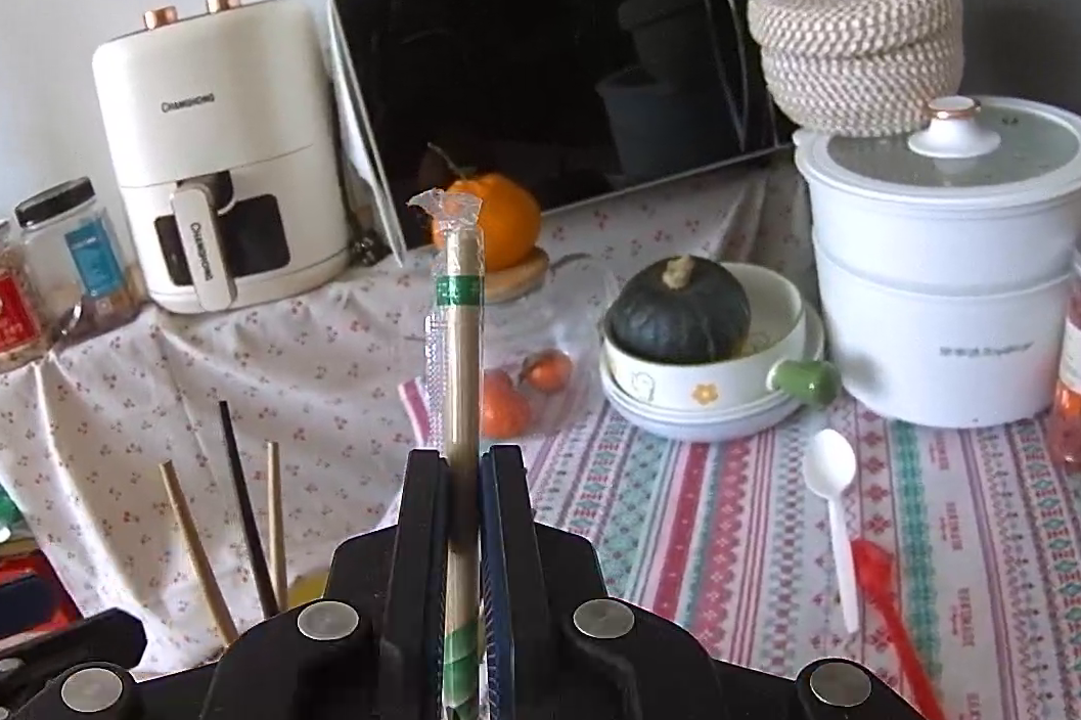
1. To grab the squash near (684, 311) from the side while staying clear of the red spoon near (877, 570), approach from its left or right side, camera's view?
[1] right [2] left
[2] left
2. Placing cropped thumbnails of the squash and the red spoon near (877, 570) side by side in their original left-to-right order, which would be at the right end, the red spoon near (877, 570) or the squash?
[1] the squash [2] the red spoon
[2] the red spoon
3. Which side, left or right, should the arm veer to avoid clipping the white pot near (946, 233)?
[1] right [2] left
[2] left
4. If you index the photo as a matrix with rows counted from the top, does the squash sit in an earlier row than the white spoon near (831, 463)?
[1] yes [2] no
[1] yes
5. If this photo were mirrored left to right, would the white pot near (946, 233) end up on the right half?
[1] no [2] yes
[1] no
